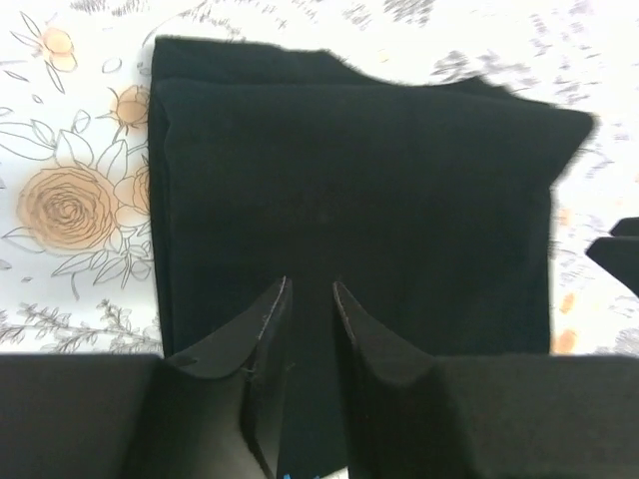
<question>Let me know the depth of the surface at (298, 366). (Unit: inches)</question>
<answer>Around 8.6 inches</answer>
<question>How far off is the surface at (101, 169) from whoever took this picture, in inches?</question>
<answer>Around 7.1 inches</answer>
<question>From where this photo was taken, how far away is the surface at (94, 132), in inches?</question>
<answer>Around 7.0 inches</answer>
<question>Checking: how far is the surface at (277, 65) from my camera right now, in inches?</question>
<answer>Around 8.0 inches</answer>
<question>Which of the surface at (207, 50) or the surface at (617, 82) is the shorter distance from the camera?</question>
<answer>The surface at (207, 50)</answer>
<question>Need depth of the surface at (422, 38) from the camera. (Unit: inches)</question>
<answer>Around 9.6 inches</answer>
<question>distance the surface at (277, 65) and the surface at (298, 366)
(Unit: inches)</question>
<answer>Around 6.4 inches</answer>
